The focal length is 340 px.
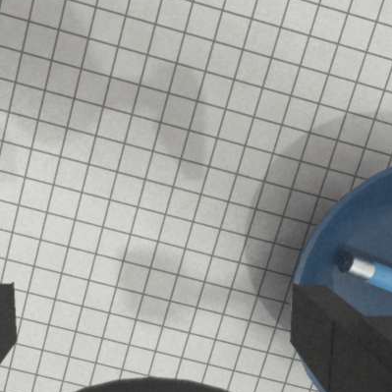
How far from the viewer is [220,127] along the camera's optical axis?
0.220 m

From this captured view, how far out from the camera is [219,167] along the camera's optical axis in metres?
0.223

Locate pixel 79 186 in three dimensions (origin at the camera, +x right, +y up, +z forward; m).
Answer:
(-0.075, 0.006, 0.211)

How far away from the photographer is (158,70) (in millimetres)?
209

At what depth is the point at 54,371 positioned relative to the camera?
0.224m

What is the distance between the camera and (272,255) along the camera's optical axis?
236 millimetres

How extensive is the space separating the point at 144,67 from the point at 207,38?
0.043m

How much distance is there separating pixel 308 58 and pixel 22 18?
0.585 feet

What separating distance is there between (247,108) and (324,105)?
49 millimetres

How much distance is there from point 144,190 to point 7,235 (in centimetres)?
9.5

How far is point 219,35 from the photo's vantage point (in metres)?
0.212

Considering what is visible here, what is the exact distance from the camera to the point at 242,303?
0.779ft

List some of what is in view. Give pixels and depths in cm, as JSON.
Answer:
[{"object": "battery", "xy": [380, 275], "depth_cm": 22.8}]

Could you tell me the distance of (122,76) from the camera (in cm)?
20.6

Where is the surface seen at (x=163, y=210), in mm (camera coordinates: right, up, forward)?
(-22, -9, 221)
